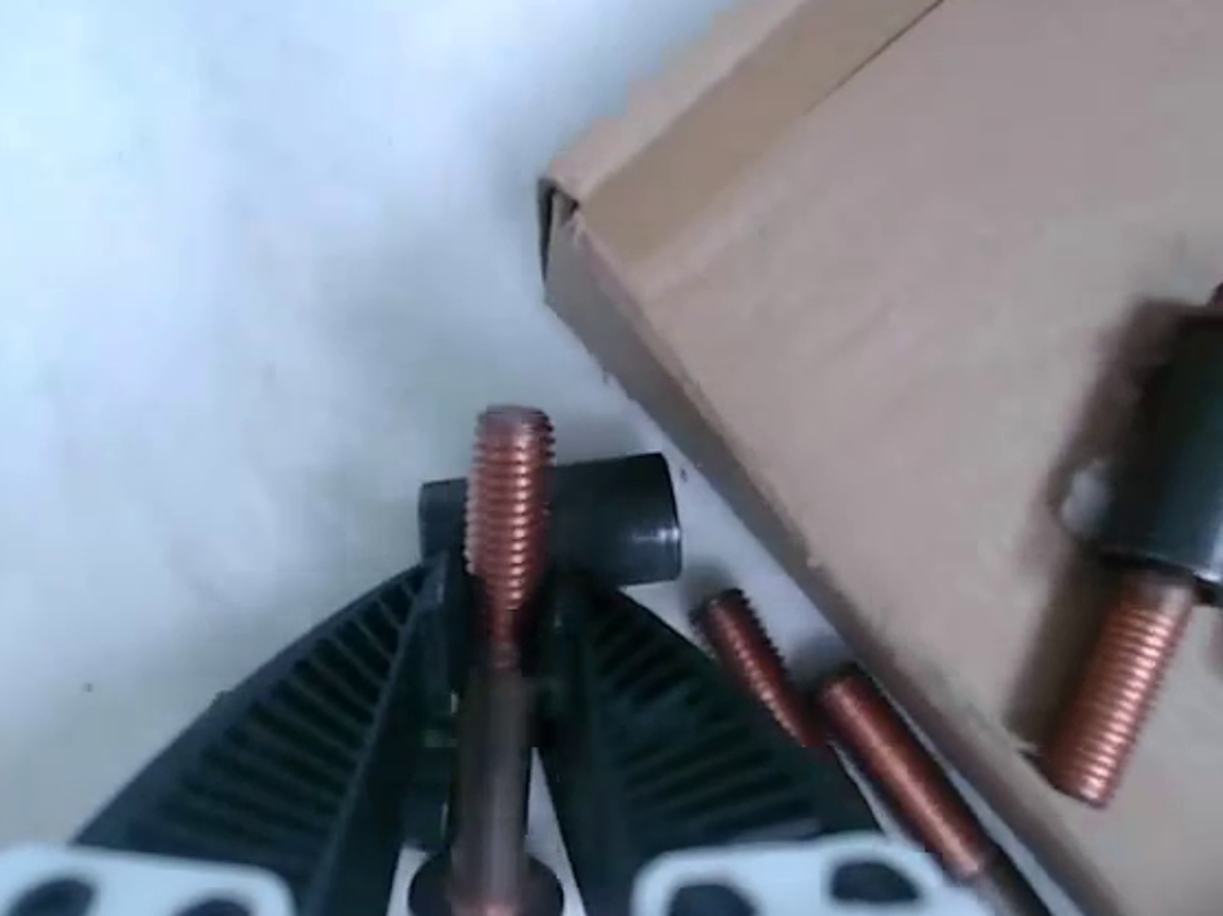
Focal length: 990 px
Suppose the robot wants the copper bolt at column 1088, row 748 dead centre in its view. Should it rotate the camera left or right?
Right.
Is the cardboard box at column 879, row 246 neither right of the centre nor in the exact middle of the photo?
No.
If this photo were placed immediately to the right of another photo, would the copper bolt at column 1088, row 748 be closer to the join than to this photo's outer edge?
No.
